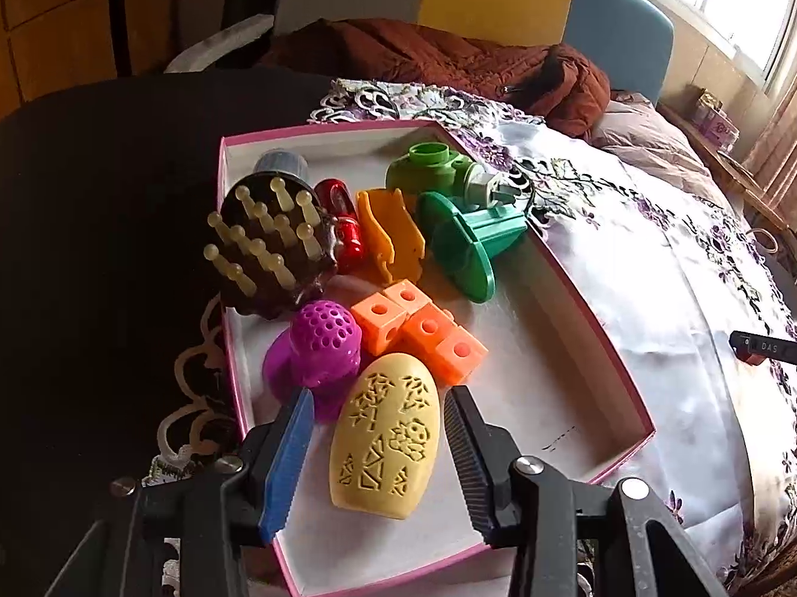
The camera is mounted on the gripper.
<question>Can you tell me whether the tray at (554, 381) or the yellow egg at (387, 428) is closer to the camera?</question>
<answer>I'd say the yellow egg.</answer>
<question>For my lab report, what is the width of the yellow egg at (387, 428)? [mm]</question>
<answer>I'd put it at 42 mm.</answer>
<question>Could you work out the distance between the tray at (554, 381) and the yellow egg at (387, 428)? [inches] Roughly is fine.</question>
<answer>Around 4 in.</answer>
